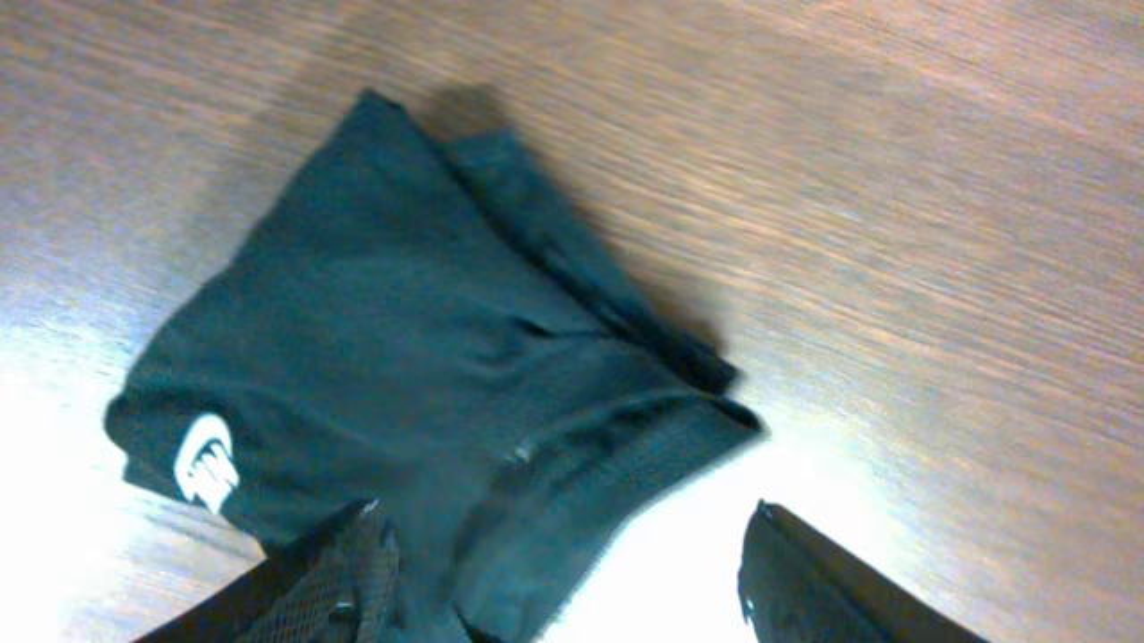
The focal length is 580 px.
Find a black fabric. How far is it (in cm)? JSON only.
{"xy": [431, 358], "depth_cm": 19.4}
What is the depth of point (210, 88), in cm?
21.3
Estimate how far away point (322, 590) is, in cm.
7.2
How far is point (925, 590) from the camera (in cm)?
24.7
